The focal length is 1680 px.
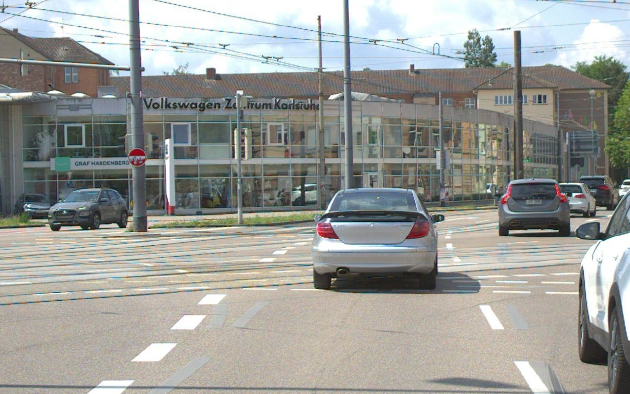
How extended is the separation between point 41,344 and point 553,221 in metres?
26.3

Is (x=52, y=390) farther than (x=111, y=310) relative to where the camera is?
No

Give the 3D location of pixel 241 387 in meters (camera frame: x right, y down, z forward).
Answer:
(-0.57, 1.46, 12.96)

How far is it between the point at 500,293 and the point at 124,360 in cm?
855

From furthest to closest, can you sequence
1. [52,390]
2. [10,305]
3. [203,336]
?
[10,305] > [203,336] > [52,390]

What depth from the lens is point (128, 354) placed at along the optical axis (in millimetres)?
15438

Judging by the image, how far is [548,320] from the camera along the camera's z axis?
18827mm

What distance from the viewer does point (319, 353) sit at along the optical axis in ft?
50.9

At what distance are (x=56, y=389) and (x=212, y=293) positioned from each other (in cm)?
931

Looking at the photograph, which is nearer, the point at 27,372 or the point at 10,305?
the point at 27,372

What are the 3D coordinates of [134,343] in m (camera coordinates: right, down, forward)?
(-1.76, 1.42, 16.39)

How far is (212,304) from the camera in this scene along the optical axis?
20.5 meters

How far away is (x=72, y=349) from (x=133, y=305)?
4.52m

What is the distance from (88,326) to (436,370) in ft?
16.7

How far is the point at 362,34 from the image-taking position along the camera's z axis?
76.3 m

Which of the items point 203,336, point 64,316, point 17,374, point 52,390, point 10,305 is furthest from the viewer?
point 10,305

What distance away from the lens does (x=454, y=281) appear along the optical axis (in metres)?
24.3

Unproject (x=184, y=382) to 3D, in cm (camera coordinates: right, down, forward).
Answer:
(-104, 146, 1326)

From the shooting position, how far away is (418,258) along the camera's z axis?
868 inches

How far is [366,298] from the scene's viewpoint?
2154 cm

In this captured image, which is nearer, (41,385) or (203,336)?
(41,385)

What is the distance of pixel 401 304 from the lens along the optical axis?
816 inches

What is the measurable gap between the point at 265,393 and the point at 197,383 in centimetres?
78
